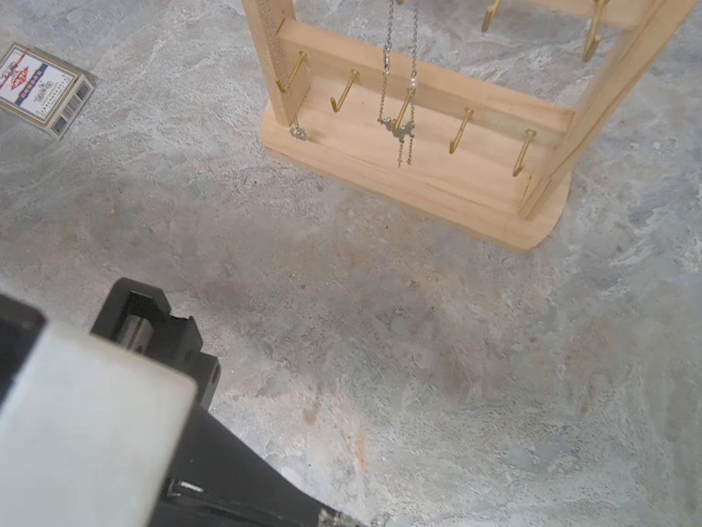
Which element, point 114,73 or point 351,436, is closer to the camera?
point 351,436

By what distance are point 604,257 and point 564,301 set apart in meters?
0.047

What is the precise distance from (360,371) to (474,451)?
0.319 ft

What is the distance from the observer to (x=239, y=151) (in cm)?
40.4

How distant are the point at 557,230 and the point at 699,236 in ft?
0.337

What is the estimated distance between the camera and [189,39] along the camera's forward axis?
446 millimetres

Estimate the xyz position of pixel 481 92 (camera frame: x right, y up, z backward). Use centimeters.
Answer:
(8.1, 9.9, -29.4)

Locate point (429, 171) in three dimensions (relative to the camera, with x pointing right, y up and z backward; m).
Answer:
(0.063, 0.068, -0.374)

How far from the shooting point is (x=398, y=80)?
12.08 inches

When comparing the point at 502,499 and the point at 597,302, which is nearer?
the point at 502,499

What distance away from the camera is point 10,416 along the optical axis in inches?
2.27

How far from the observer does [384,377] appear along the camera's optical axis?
338 millimetres

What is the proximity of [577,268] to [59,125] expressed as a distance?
473 mm

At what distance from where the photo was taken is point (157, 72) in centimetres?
43.7

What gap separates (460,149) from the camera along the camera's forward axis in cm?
37.8

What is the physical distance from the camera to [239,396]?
33.8cm

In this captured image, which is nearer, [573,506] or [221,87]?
[573,506]

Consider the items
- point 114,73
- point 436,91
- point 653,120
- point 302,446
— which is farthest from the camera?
point 114,73

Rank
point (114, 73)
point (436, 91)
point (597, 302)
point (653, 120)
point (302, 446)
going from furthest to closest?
point (114, 73)
point (653, 120)
point (597, 302)
point (302, 446)
point (436, 91)

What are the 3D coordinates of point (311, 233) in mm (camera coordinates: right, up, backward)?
(-35, 22, -376)

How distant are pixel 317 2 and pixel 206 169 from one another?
19.2 cm

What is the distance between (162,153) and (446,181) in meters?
0.257

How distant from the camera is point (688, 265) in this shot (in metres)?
0.354
